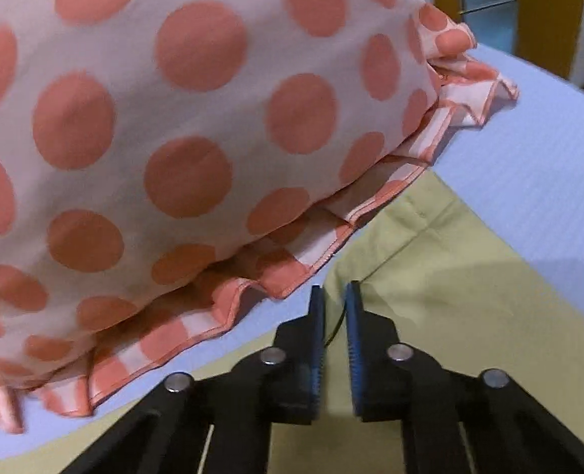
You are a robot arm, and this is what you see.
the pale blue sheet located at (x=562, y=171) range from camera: 11 centimetres
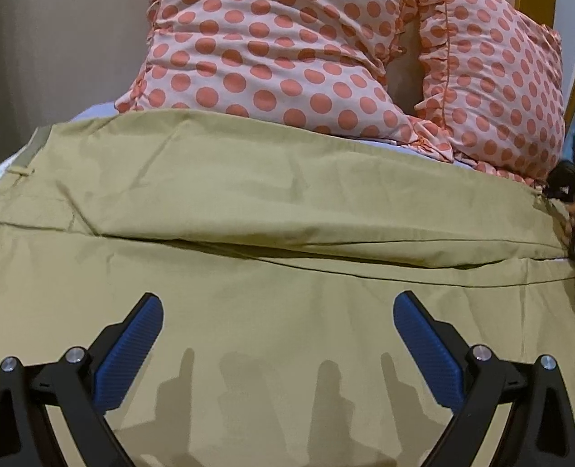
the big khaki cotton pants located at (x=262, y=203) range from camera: 20 centimetres
